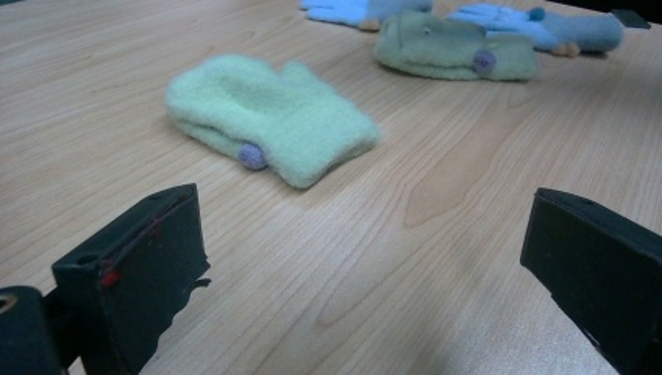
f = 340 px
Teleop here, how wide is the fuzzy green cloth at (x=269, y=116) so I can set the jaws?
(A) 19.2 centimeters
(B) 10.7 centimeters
B
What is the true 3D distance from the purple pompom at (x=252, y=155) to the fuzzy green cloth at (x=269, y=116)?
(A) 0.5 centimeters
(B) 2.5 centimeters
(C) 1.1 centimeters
B
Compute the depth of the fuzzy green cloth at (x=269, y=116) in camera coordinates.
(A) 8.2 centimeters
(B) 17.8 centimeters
B
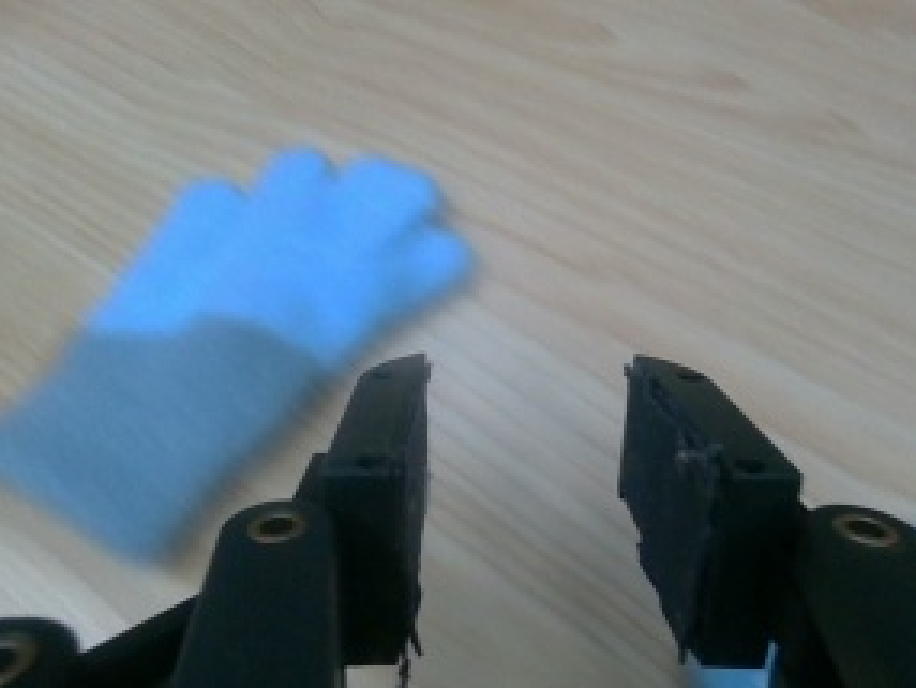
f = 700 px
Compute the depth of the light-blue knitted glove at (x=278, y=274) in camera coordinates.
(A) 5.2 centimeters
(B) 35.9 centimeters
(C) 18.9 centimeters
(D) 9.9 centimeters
C
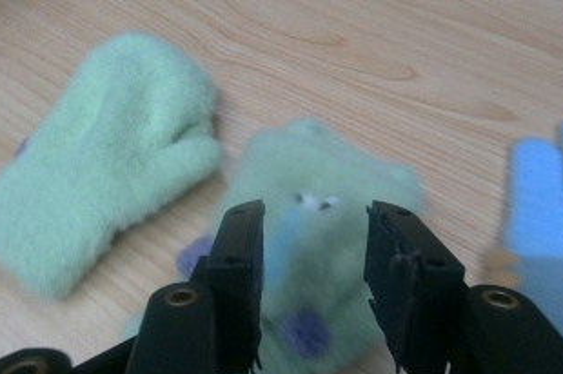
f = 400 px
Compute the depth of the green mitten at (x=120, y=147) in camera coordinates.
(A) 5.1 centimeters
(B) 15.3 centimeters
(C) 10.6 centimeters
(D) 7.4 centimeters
B
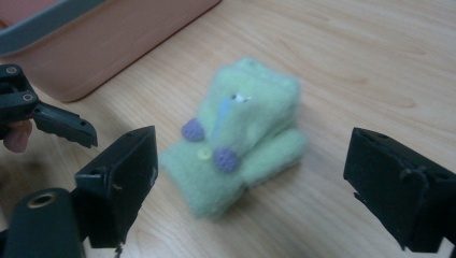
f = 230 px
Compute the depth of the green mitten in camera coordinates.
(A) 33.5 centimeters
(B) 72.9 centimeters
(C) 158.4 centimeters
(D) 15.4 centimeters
D
